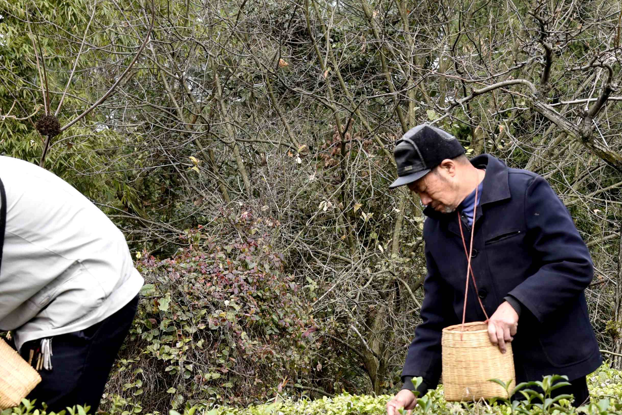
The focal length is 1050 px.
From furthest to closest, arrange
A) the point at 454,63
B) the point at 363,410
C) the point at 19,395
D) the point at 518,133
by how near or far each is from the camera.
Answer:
the point at 518,133 > the point at 454,63 > the point at 363,410 > the point at 19,395

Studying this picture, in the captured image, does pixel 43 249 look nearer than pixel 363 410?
Yes

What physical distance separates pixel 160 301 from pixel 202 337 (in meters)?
0.50

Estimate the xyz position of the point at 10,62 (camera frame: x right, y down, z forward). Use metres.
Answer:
(-4.10, -1.96, 15.09)

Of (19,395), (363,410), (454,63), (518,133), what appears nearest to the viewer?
(19,395)

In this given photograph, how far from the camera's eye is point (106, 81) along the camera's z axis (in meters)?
14.5

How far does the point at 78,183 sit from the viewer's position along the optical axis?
16.0 meters

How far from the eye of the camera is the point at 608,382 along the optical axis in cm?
670

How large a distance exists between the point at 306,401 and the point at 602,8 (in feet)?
19.5

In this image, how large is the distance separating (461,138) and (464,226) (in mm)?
8925

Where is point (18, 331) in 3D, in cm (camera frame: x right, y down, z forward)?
(-110, 47, 405)

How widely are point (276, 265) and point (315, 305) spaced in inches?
45.8

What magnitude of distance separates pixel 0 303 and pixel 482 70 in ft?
26.3

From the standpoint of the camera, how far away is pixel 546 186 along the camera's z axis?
424 centimetres

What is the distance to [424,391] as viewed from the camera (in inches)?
182

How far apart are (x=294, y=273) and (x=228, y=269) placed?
2.92 metres

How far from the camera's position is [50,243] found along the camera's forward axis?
3954mm

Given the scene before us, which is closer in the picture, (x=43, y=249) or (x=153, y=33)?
(x=43, y=249)

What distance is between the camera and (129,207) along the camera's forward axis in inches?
634

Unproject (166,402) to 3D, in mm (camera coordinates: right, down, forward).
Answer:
(-1248, 1697, 9130)

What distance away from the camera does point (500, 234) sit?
408 cm

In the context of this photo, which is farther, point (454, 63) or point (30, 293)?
point (454, 63)

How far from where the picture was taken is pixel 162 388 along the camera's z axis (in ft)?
29.8
